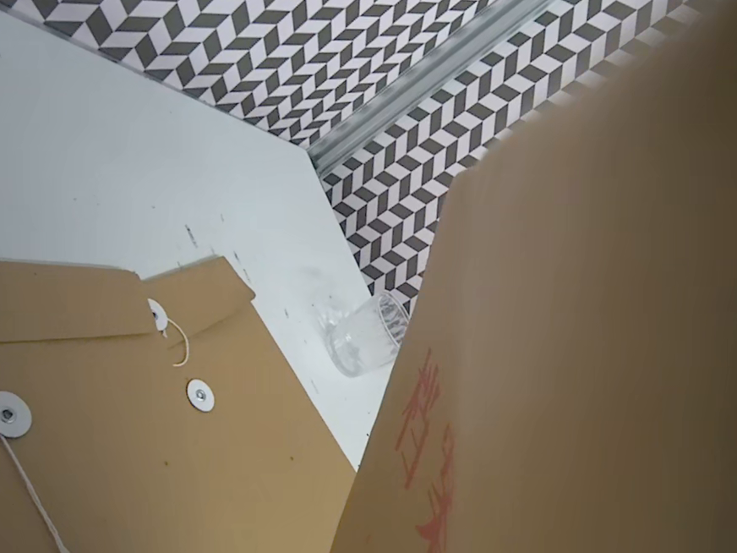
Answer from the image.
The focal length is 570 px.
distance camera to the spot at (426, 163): 813 millimetres.
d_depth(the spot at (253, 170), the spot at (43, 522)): 387 millimetres.
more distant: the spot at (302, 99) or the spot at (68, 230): The spot at (302, 99).
